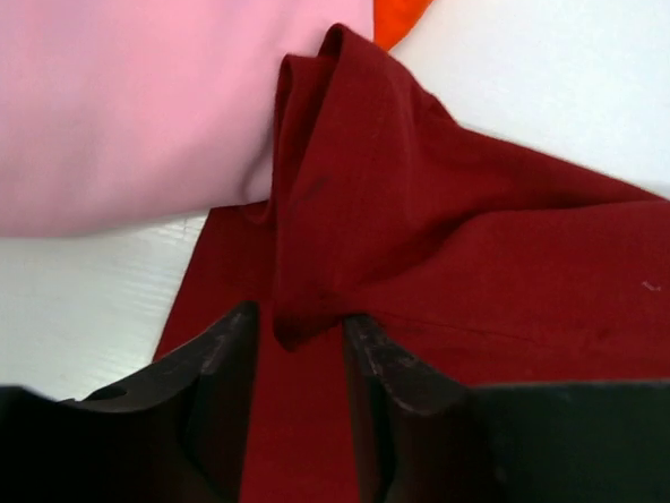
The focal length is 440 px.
- Say the depth of the cloth near (x=509, y=263). Report lengths in m.
- 0.217 metres
- How far the fingers are from the light pink t-shirt near (x=114, y=102)? Report lengths in m.
- 0.104 metres
- Which way to the cloth near (x=509, y=263) from the tool tip, left or right?
- Right
